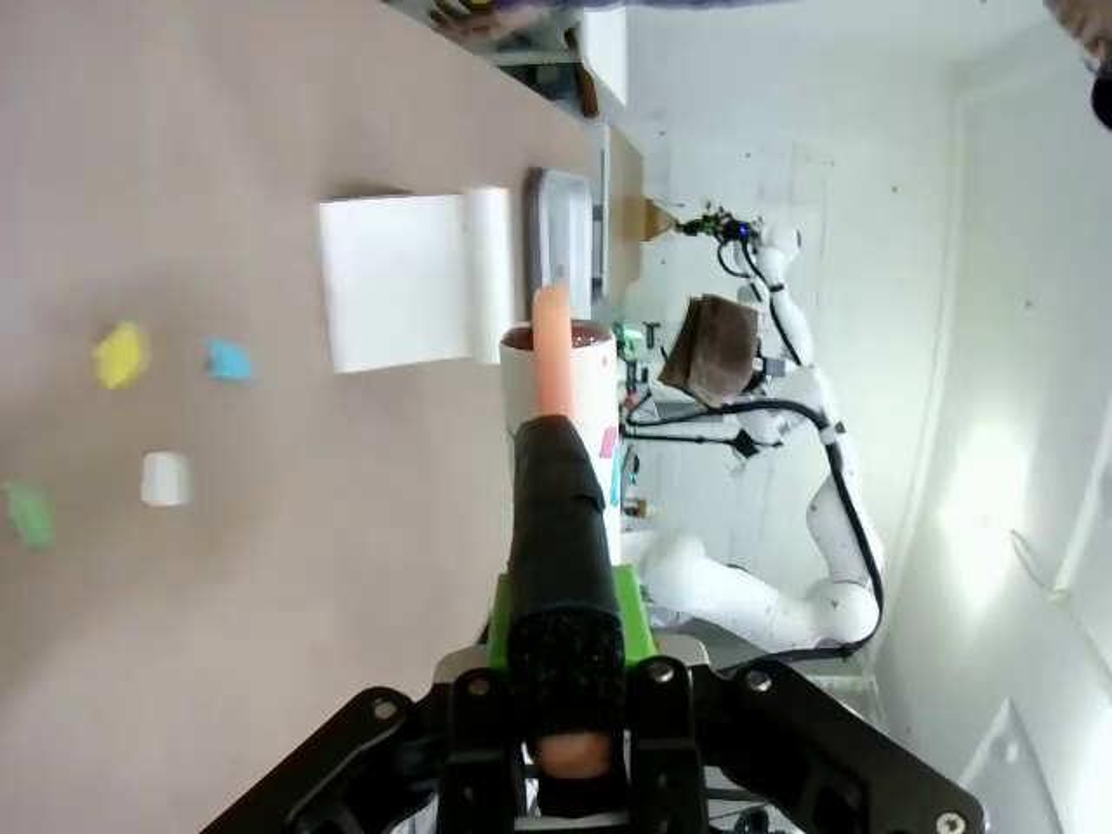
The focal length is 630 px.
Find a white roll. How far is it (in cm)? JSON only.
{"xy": [489, 218], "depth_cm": 35.2}
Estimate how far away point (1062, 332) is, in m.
2.166
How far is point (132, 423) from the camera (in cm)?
21.0
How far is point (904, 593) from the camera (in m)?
3.900
